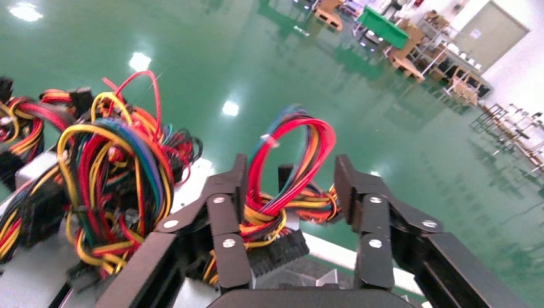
Tell me the distance from the viewpoint to pixel (177, 56). Give it in cm.
238 centimeters

How far are pixel (16, 43) and pixel (13, 47) from each other, in cm?
5 centimeters

What is the depth value of pixel (13, 47), in cm?
162 centimeters

